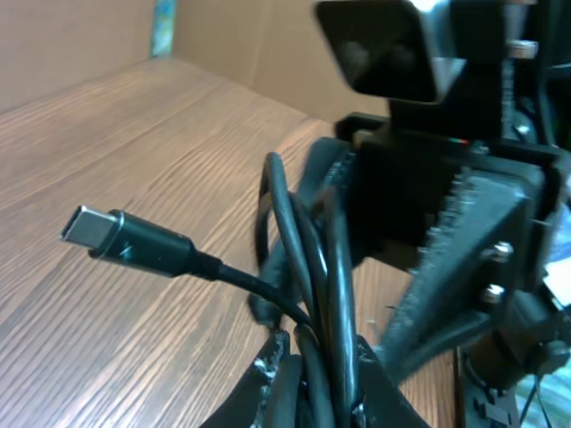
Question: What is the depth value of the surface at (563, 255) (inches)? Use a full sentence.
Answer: From the viewpoint of this photo, the surface at (563, 255) is 14.4 inches away.

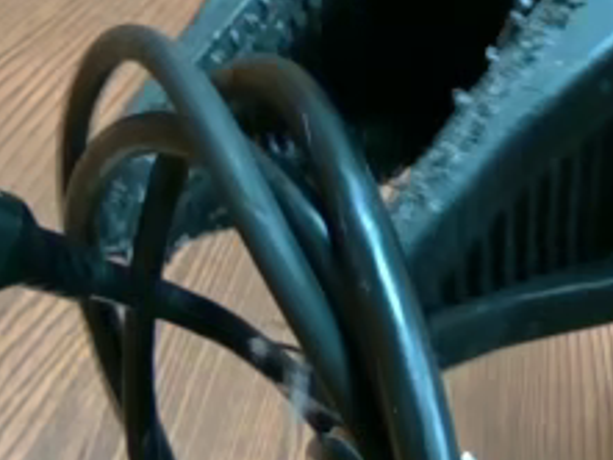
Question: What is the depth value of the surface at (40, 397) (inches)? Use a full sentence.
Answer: From the viewpoint of this photo, the surface at (40, 397) is 18.3 inches away.

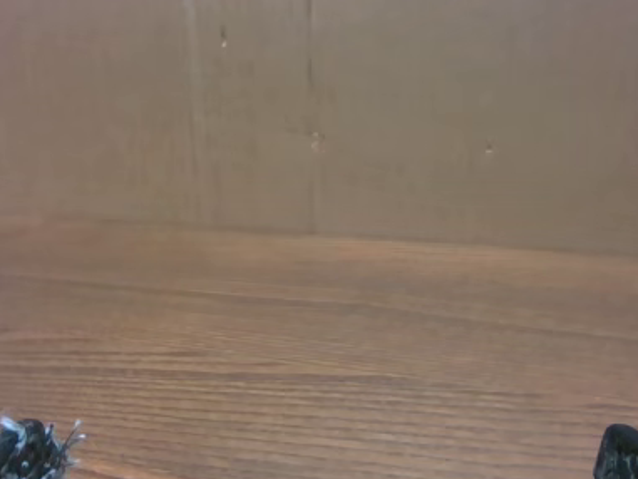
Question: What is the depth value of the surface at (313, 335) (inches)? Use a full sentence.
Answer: From the viewpoint of this photo, the surface at (313, 335) is 18.0 inches away.

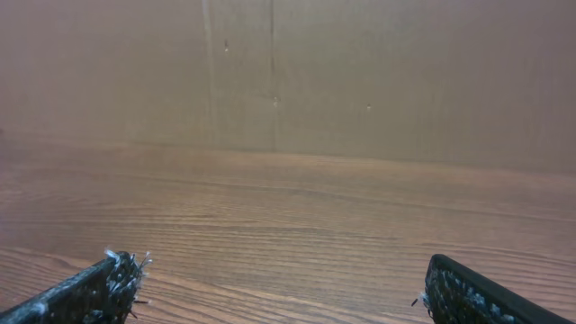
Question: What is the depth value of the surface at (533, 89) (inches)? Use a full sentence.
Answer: From the viewpoint of this photo, the surface at (533, 89) is 19.8 inches away.

